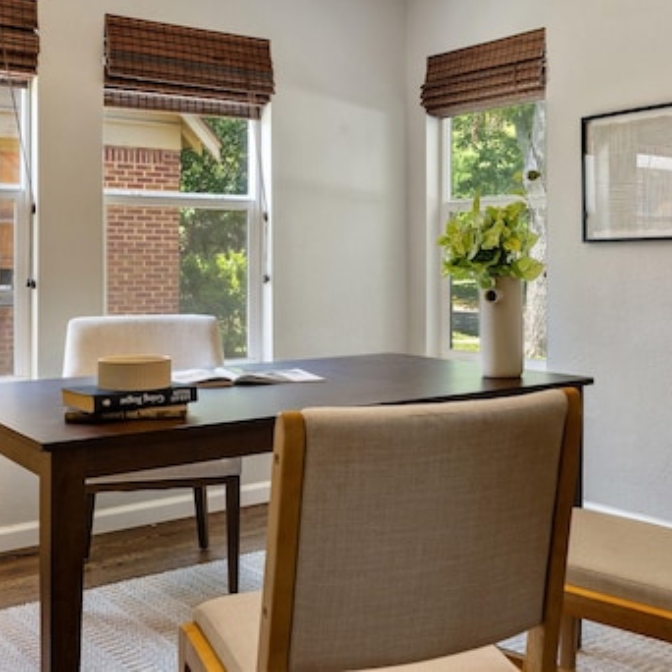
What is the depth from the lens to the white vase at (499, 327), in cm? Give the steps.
Edge pixels: (502, 276), (502, 379)
Actual size parallel to the image plane ≈ 26.8 cm
Size in the image = 379 − 276 = 103 px
Focal length ≈ 890 px
Distance from the camera = focal length × actual size / size in the image = 890 × 26.8 / 103 = 231.6 cm
